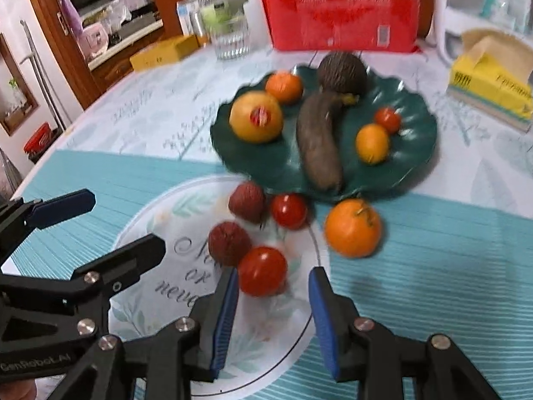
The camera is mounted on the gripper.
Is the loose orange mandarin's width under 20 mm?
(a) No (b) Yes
(a) No
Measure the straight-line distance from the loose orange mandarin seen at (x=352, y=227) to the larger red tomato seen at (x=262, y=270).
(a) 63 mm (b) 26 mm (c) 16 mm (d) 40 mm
(a) 63 mm
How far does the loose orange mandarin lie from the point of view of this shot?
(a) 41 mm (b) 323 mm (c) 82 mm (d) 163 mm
(d) 163 mm
